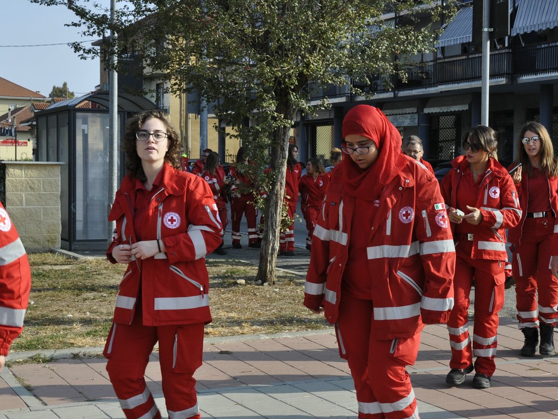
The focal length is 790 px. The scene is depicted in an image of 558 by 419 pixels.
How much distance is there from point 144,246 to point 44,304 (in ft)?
20.1

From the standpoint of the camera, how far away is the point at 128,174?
4622 mm

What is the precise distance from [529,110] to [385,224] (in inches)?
1274

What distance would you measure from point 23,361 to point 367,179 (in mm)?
4142

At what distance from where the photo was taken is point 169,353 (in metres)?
4.30

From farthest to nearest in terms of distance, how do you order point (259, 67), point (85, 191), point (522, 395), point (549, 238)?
point (85, 191) → point (259, 67) → point (549, 238) → point (522, 395)

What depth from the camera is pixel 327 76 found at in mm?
10435

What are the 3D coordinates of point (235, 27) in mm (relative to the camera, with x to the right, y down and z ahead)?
(-546, -2262, 9863)

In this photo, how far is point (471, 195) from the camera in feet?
21.0

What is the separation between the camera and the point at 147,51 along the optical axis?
11.4 meters

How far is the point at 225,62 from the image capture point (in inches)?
412

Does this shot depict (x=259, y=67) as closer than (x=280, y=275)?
Yes

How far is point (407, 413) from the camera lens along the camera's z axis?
13.5 ft

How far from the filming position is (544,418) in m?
5.40

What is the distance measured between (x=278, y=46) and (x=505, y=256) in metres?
5.04

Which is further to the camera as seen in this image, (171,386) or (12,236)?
(171,386)

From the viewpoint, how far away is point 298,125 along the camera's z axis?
50.2 m

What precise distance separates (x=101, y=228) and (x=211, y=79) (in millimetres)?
6833

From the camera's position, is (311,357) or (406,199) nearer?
(406,199)

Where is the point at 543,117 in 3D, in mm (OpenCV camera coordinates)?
(10643, -3717, 31457)

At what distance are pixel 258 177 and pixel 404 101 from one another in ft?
101

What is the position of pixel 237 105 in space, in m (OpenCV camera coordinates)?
(-0.57, -1.41, 10.78)

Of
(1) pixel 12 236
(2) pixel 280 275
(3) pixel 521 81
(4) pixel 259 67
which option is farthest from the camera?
(3) pixel 521 81
